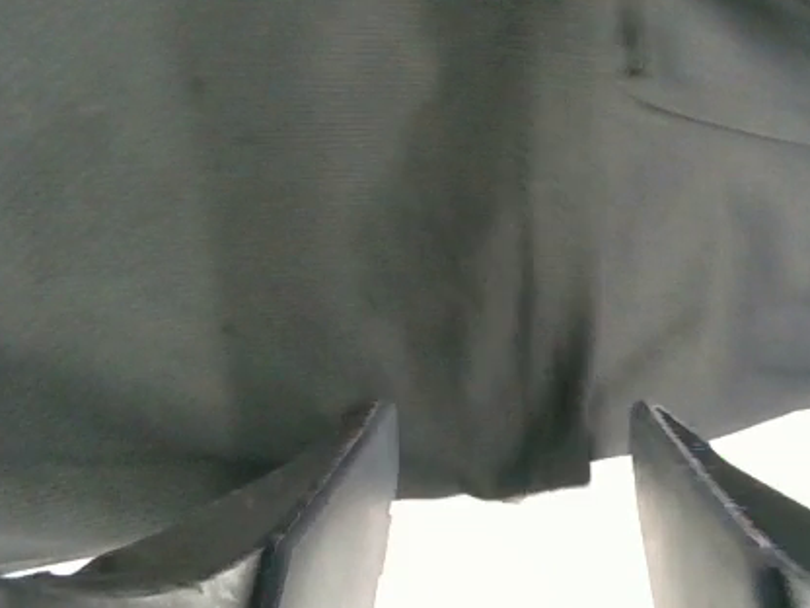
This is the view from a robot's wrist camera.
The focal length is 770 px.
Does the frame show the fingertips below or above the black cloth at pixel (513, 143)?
Below.
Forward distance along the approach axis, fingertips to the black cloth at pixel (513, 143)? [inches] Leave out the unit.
1.8
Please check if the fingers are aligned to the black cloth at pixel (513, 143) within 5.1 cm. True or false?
True.
